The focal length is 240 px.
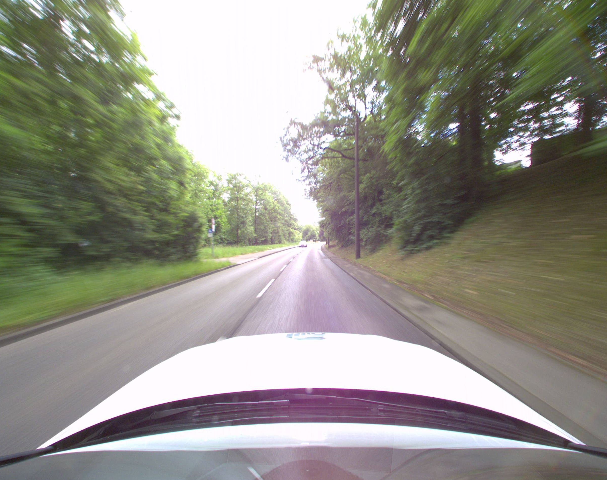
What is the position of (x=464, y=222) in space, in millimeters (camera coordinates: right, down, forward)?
(6317, -685, 9607)

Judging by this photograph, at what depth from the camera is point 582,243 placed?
182 inches

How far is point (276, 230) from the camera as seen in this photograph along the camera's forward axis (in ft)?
240

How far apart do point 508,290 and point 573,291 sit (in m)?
0.96

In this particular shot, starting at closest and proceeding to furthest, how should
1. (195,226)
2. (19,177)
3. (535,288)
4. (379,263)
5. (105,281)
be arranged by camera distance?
(535,288) → (105,281) → (19,177) → (379,263) → (195,226)

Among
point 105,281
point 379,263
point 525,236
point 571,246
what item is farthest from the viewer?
point 379,263

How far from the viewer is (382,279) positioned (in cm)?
859

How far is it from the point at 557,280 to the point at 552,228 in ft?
6.92

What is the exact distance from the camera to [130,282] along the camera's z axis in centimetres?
737

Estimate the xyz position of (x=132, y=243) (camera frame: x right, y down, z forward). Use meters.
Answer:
(-8.11, 0.17, 11.50)

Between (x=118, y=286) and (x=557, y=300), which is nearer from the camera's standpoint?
(x=557, y=300)

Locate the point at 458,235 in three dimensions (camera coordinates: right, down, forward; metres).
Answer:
(5.59, -0.15, 8.79)

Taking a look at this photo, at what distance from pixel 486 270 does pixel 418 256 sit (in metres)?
3.94

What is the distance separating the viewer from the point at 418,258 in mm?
9701

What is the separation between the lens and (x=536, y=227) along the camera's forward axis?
6.11 meters

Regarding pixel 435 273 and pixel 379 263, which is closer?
pixel 435 273

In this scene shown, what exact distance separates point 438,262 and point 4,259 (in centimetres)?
1171

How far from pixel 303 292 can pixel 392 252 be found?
736 cm

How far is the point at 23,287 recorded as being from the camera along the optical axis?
208 inches

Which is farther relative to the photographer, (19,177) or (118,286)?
(19,177)

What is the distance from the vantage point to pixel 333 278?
32.8 ft

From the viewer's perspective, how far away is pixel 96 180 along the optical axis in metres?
7.92

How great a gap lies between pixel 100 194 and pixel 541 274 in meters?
12.1
